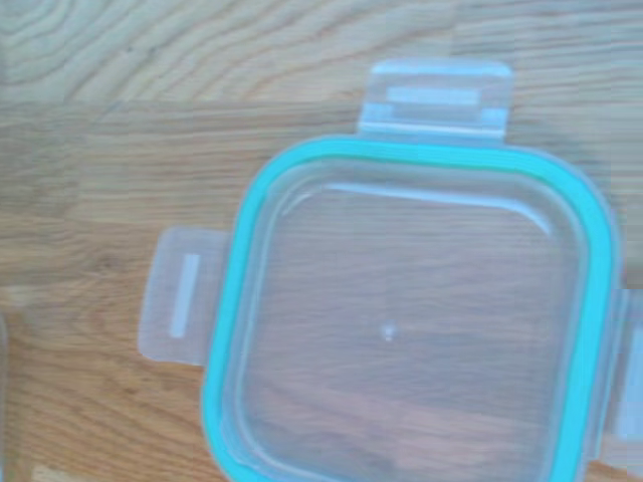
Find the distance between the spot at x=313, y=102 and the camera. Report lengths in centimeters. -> 22.2
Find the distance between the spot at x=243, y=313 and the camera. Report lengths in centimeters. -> 21.7
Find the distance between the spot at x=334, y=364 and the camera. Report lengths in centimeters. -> 20.9
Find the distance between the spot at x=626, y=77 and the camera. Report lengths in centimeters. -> 18.8
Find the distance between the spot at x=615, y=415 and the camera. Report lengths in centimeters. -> 17.5
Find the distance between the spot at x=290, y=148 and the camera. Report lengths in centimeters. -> 22.2
